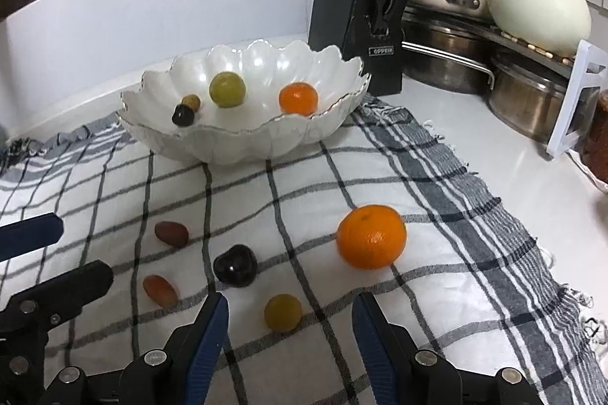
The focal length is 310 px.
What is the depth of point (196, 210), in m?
0.255
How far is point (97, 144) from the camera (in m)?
0.363
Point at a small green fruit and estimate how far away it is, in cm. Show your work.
Position in the image: (283, 312)
Endpoints: (263, 313), (303, 313)
Apparent size = 303 - 263 = 40 px
Physical size ≈ 2.3 cm
Distance from the camera = focal length * physical size / apparent size = 310 * 2.3 / 40 = 17.8 cm
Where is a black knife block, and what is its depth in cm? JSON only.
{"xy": [360, 19], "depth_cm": 32.6}
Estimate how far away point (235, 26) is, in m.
0.432
